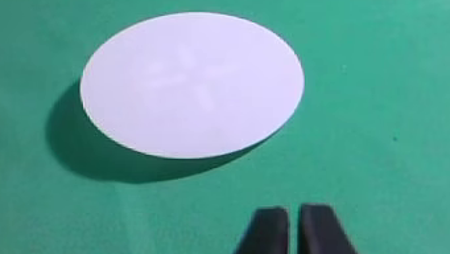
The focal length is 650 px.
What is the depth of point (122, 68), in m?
0.36
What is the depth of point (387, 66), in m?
0.35
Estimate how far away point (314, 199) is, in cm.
28.8
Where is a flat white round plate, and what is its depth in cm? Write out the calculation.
Location: (192, 85)
Edges: (81, 85), (304, 85)
Apparent size = 304 - 81 = 223 px
Physical size: about 11.8 cm
Depth = focal length * physical size / apparent size = 650 * 11.8 / 223 = 34.4 cm
